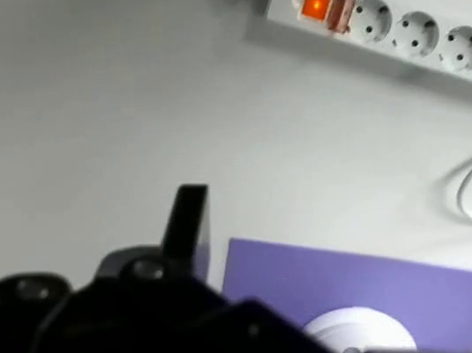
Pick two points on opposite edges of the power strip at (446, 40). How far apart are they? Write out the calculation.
Real span ≈ 4.6 cm
Edge pixels: (437, 70), (454, 17)
Apparent span = √((454 − 437)² + (70 − 17)²) = 56 px
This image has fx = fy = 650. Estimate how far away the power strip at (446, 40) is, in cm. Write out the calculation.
Depth = focal length × real span ÷ apparent span = 650 × 4.6 ÷ 56 = 53.4 cm
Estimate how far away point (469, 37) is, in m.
0.56
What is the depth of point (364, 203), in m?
0.62
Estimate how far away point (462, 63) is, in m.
0.56
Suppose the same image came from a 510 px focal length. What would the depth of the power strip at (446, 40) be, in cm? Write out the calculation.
Depth = focal length × real span ÷ apparent span = 510 × 4.6 ÷ 56 = 41.9 cm
